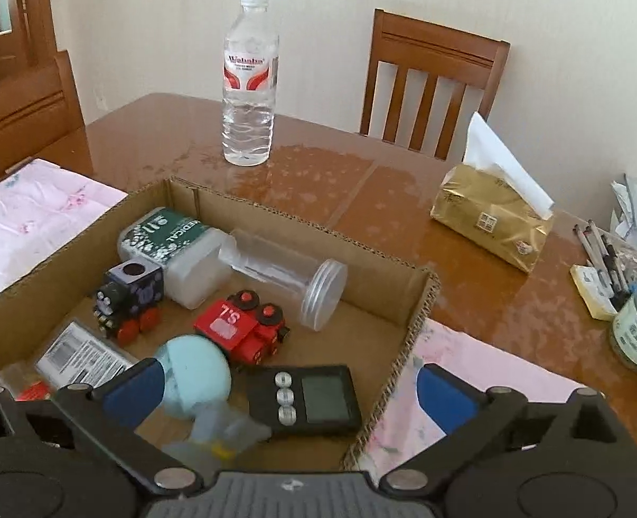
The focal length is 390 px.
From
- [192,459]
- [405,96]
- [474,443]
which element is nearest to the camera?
[474,443]

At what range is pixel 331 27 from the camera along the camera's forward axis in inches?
41.48

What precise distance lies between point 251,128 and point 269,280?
24.3 centimetres

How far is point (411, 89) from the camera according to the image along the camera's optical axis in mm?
1041

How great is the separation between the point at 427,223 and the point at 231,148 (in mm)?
252

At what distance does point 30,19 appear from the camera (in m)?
1.28

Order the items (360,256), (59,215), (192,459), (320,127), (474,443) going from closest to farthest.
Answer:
(474,443) → (192,459) → (360,256) → (59,215) → (320,127)

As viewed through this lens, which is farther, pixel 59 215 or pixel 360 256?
pixel 59 215

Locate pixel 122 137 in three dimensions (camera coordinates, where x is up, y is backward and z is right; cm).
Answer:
(18.9, -52.8, -29.6)

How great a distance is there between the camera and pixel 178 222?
11.95 inches

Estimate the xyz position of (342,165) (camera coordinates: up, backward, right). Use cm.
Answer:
(12.2, -50.2, 3.1)

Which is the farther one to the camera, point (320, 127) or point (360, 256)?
point (320, 127)

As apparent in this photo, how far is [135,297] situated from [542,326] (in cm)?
35.4

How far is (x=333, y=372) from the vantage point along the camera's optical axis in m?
0.25

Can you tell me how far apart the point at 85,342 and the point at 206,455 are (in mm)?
139

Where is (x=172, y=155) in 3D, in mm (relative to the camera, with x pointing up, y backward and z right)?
(142, -494, -195)

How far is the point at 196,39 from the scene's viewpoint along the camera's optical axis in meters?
1.24

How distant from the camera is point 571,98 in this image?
87.8 centimetres

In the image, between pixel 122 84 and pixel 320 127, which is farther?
pixel 122 84

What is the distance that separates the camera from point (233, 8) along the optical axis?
43.94 inches

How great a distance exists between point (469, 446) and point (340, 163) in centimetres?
46.8

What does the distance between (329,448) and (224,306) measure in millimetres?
119

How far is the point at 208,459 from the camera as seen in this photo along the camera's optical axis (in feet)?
0.54
